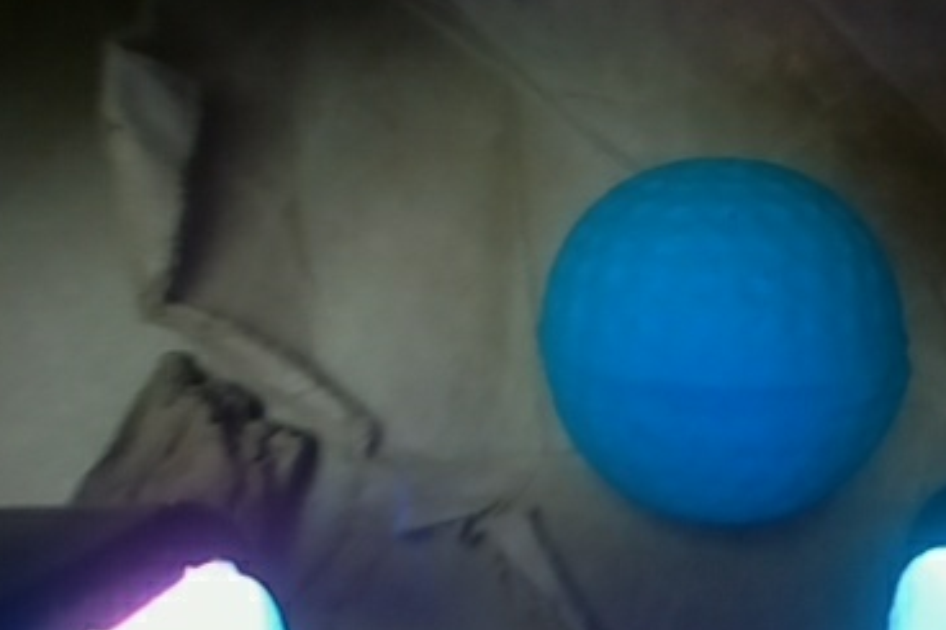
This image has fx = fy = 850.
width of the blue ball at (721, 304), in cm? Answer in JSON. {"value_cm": 3.8}
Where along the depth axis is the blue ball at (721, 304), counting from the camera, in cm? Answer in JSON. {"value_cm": 8.5}
